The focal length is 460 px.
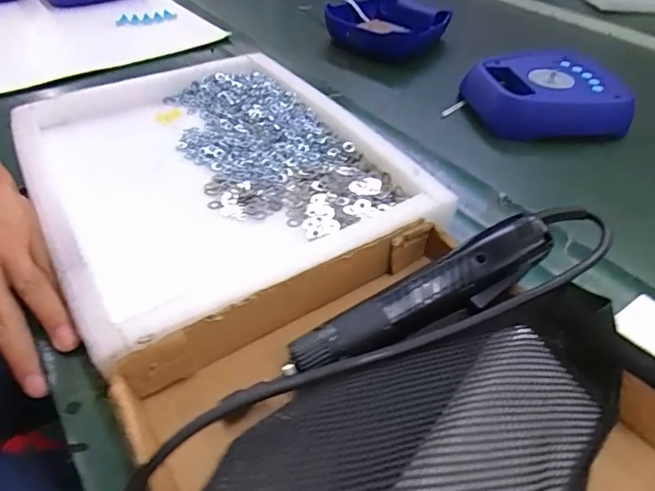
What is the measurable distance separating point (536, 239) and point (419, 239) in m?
0.08

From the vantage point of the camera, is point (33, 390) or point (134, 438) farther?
point (33, 390)

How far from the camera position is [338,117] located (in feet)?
1.54

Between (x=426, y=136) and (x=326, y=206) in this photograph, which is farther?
(x=426, y=136)

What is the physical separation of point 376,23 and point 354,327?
0.60 m

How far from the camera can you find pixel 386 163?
422mm

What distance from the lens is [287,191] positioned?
1.352ft

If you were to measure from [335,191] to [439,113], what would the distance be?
0.26m

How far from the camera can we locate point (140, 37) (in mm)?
749

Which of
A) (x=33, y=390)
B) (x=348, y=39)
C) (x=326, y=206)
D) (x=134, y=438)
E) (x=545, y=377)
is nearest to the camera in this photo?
(x=134, y=438)

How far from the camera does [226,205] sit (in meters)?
0.40

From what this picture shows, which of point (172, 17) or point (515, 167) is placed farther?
point (172, 17)

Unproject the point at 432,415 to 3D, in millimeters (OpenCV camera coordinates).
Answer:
(57, 92, 252)

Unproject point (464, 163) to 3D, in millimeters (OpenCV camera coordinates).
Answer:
(165, -99, 562)

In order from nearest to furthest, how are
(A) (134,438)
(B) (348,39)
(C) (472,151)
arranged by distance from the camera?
(A) (134,438)
(C) (472,151)
(B) (348,39)

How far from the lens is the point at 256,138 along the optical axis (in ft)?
1.51

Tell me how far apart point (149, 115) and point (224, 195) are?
0.564ft

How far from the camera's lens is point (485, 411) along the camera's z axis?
0.841 feet

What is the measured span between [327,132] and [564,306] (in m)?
0.28

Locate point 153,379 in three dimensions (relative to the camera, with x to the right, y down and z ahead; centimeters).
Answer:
(-10.5, 8.1, 27.8)

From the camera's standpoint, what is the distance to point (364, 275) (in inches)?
13.91

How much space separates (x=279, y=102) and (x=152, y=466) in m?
0.38

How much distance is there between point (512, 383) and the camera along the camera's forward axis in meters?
0.26
